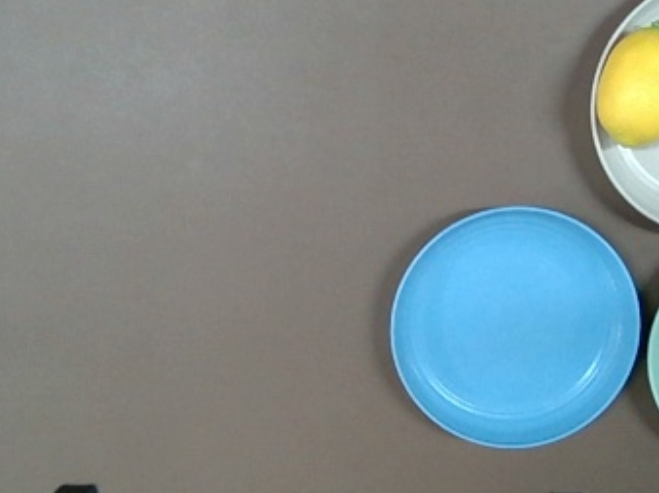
How wide is the plate at (515, 312) from the gripper's point of view in cm? 19.7 cm.
What's the distance from my viewpoint to the lemon in cm? 53.6 cm.
The plate at (515, 312) is how far from the lemon at (642, 92) in cm? 19.8 cm.
